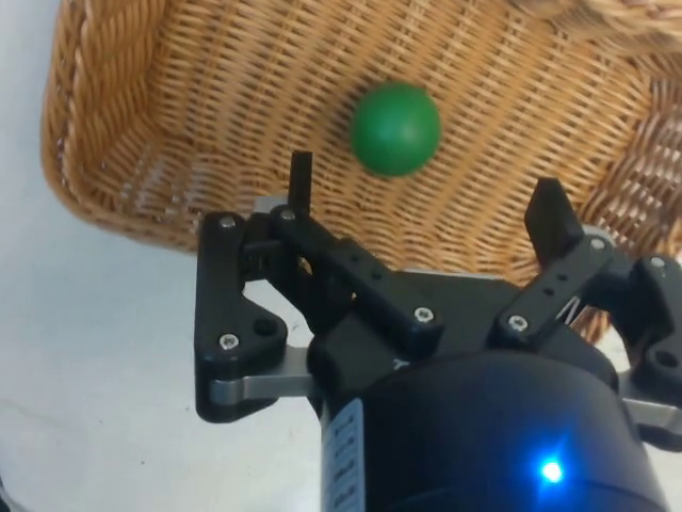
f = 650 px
[request] At what distance from the camera does the ball @ x=395, y=129 appear, in millimetres?
[reply] approximately 295 mm
[request] At what distance from the camera does point x=499, y=425 appear, in millimetres?
[reply] approximately 107 mm
[request] At what distance from the camera does point x=419, y=144 appear, in millimetres?
[reply] approximately 302 mm
[request] At what distance from the camera does point x=166, y=86 appear, in millimetres?
[reply] approximately 313 mm
[request] At what distance from the camera does point x=159, y=383 appear, in millimetres?
[reply] approximately 480 mm
[request] At what distance from the camera does point x=301, y=424 appear, in millimetres?
[reply] approximately 514 mm
[request] What distance separates the ball @ x=395, y=129 from point x=499, y=425, in millimetres?
[reply] approximately 208 mm
[request] depth of point x=580, y=165
(Unit: millimetres)
[reply] approximately 347 mm
